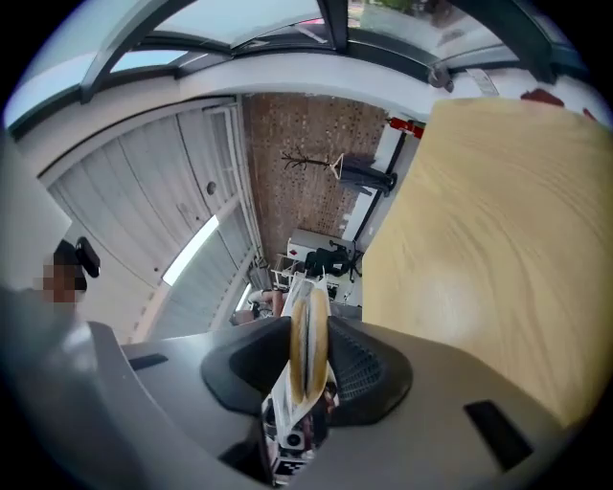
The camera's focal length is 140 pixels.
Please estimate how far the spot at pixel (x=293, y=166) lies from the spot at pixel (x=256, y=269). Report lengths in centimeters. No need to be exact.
Roughly 344 cm.
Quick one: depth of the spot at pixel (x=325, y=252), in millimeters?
Depth: 2320 mm.
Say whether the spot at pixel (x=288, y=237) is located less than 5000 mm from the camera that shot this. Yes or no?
yes
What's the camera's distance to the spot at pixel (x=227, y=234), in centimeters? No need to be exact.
Estimated at 301 cm.
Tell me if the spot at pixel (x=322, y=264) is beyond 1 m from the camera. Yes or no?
yes
